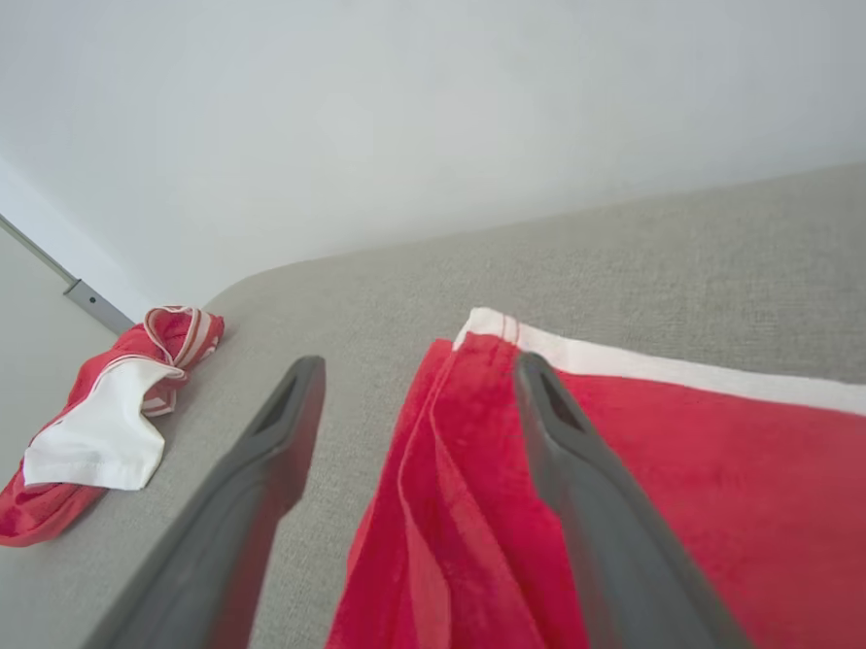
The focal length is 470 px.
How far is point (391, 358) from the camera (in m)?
0.33
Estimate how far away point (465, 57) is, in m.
0.42
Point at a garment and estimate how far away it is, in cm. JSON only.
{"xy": [96, 451], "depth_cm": 37.8}
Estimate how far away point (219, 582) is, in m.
0.06
